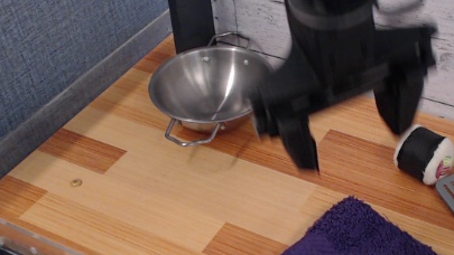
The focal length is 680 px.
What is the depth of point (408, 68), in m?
0.354
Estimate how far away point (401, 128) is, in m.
0.384
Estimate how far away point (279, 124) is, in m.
0.350
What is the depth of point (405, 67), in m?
0.355
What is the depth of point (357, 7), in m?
0.297
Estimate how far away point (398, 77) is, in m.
0.357
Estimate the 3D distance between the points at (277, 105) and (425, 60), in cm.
8.3
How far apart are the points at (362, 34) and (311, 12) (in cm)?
3.1
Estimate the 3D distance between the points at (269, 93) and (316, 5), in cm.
5.4
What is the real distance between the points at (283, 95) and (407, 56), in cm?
7.1
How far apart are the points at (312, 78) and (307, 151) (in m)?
0.043
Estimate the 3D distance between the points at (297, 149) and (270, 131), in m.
0.017
